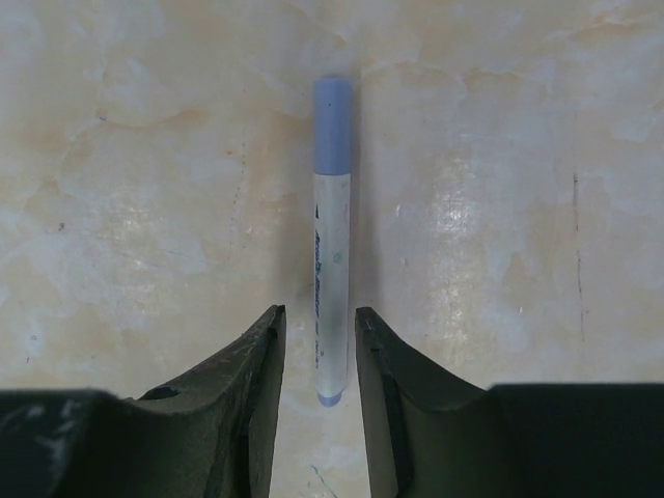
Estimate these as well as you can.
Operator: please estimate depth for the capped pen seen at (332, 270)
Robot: Around 15.2cm.
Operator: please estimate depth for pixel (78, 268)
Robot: Around 16.2cm.
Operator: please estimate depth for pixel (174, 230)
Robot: Around 15.5cm.
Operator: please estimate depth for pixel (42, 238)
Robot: Around 15.9cm.
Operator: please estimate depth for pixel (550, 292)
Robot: Around 15.6cm.
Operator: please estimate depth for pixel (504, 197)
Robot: Around 14.5cm.
